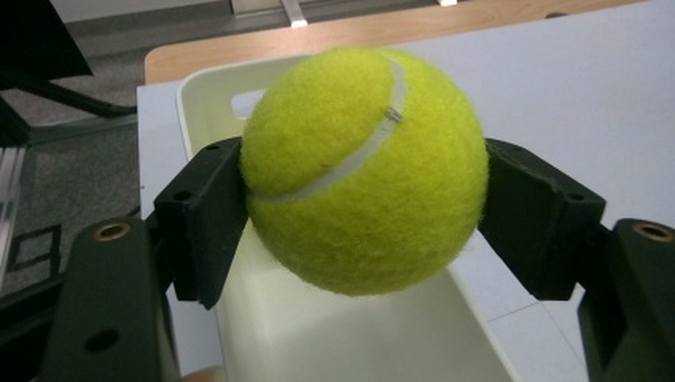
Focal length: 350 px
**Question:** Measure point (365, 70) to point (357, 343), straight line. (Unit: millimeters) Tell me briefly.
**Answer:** approx 173 millimetres

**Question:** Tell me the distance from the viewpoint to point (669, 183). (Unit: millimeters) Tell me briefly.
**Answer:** Close to 292 millimetres.

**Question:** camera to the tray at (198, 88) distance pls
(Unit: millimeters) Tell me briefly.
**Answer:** Roughly 215 millimetres.

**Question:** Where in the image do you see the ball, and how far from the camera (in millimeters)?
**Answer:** (363, 167), 77 millimetres

